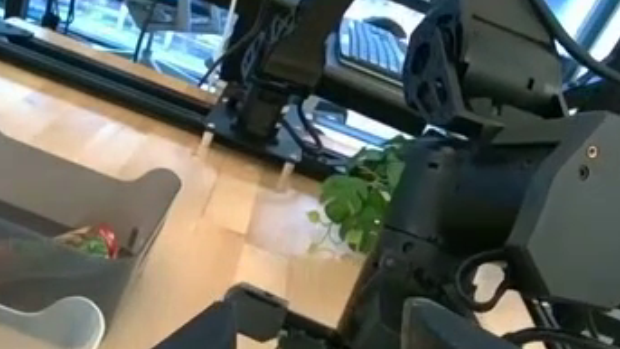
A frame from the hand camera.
Which object has the greater depth, the spot at pixel (210, 147) or the spot at pixel (617, 221)?
A. the spot at pixel (617, 221)
B. the spot at pixel (210, 147)
B.
What depth does the camera see the spot at pixel (597, 105) at?
A. 27.4 in
B. 44.9 in
C. 16.7 in
D. 73.5 in
A.
Taking depth into account, what's the distance between the spot at pixel (597, 105) and the spot at pixel (488, 107)?
A. 47.9 in
B. 29.4 in
C. 18.0 in
D. 11.0 in
C.
Judge whether the spot at pixel (488, 107) lies more than 6.2 in away from the camera.
A. No
B. Yes
B.
